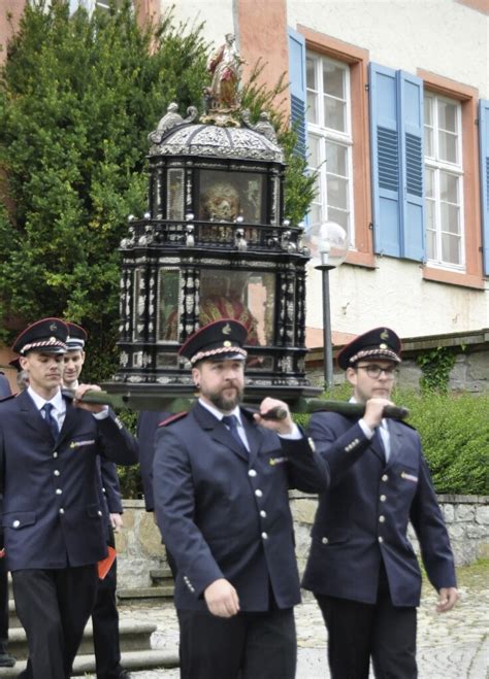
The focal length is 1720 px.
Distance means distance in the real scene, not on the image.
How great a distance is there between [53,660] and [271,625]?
1.64 metres

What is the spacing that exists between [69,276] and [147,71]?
2255mm

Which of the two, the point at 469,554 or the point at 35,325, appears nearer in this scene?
the point at 35,325

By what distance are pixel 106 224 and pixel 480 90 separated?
9.53m

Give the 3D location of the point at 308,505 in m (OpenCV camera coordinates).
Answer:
(0.49, 1.25, 12.99)

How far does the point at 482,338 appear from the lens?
53.2 feet

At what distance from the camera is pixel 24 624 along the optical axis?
7422 mm

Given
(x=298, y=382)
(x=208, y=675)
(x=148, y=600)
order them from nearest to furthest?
(x=208, y=675)
(x=298, y=382)
(x=148, y=600)

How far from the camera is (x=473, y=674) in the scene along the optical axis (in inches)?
362

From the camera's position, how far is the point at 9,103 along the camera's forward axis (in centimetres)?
1597

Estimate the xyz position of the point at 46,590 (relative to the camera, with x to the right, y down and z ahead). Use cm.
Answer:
(-86, 109, 749)

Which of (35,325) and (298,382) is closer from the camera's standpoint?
(35,325)

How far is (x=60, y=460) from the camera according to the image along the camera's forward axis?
25.1 ft

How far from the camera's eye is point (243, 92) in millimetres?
16797

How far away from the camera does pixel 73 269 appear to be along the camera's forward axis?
50.9 feet

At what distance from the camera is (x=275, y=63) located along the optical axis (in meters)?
19.8

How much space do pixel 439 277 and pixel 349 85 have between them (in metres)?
2.78

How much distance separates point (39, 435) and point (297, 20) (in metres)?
13.7

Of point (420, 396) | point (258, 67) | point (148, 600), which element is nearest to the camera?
point (148, 600)

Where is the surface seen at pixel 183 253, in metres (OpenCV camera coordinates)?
(-0.36, -0.51, 10.20)

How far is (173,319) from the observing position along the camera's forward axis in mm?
10109

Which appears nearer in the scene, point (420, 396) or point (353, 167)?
point (420, 396)

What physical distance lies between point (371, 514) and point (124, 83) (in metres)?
9.79
